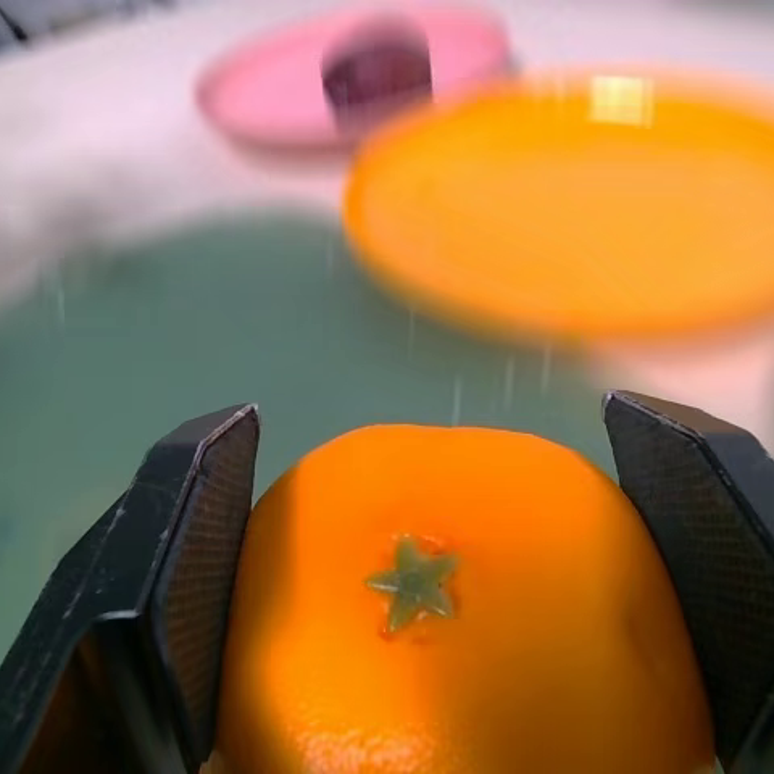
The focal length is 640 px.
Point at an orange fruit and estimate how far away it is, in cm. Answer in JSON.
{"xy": [537, 653], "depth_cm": 6.7}
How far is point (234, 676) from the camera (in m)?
0.071
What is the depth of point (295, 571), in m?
0.077
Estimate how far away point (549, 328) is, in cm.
20.6
